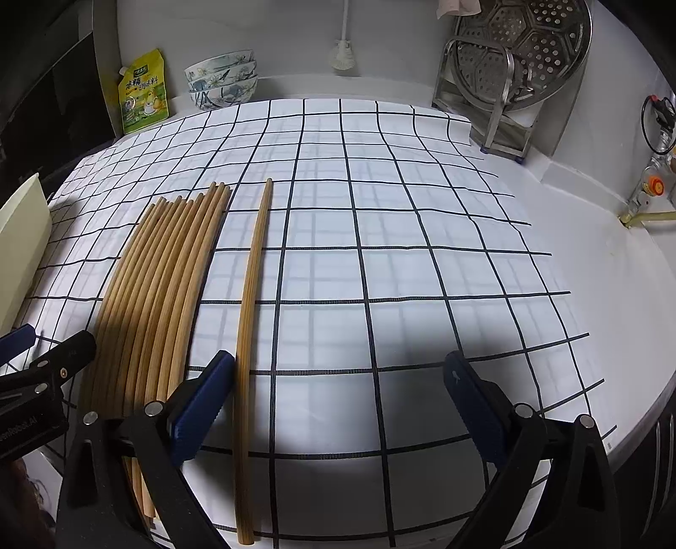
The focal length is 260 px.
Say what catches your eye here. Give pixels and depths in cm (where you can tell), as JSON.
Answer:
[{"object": "single chopstick", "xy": [251, 296], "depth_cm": 13.2}, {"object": "cloth", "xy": [401, 211], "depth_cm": 18.1}, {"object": "white counter", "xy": [591, 261]}]

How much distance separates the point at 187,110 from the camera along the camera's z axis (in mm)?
364

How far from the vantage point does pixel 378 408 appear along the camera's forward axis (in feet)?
0.341

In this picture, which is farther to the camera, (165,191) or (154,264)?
(165,191)

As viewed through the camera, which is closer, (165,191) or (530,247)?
(530,247)

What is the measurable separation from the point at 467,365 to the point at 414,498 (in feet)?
0.201

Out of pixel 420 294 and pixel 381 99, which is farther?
pixel 381 99

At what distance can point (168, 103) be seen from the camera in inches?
13.35

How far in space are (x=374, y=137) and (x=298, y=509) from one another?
32.4 centimetres

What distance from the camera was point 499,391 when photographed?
0.072 meters

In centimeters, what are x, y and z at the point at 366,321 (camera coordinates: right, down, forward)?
(1.4, 1.7, 12.9)

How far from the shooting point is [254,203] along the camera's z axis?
179mm

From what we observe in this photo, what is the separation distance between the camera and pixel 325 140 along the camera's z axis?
24.6cm

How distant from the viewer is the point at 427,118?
265 mm

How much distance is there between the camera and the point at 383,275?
0.479ft

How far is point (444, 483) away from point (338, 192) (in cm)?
19.7

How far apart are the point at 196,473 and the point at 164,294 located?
0.100 meters

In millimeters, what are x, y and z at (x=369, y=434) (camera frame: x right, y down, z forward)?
(13, 62, 97)
